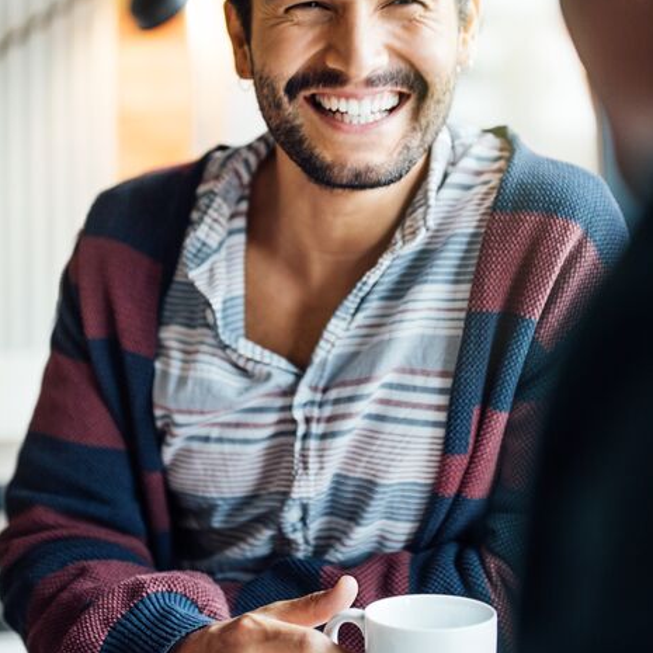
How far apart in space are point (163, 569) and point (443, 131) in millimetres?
485

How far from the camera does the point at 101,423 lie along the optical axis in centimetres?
123

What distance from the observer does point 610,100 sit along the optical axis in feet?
1.53

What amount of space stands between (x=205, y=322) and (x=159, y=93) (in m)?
3.77

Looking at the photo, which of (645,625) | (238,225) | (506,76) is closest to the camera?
(645,625)

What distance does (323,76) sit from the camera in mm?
1233

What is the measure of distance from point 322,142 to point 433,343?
0.21m

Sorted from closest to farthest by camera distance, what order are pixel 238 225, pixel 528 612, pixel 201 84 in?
pixel 528 612, pixel 238 225, pixel 201 84

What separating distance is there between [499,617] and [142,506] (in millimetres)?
347

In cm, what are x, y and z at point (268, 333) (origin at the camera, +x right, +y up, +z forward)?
(-5, -1, 128)

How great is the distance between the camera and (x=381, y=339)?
1201 mm

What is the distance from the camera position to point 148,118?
490 centimetres

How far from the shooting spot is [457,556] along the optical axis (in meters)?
1.13

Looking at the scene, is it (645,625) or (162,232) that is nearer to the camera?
(645,625)

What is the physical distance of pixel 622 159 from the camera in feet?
1.55

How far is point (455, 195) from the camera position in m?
1.27

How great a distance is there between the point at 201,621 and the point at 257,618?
0.08 metres

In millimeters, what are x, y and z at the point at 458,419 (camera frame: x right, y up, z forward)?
(109, -76, 1144)

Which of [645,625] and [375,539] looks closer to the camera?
[645,625]

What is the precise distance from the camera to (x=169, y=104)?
4.91 m

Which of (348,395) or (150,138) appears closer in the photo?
(348,395)

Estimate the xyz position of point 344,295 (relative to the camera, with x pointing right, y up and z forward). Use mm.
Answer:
(17, 29, 1303)

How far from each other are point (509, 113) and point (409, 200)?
7.59 feet
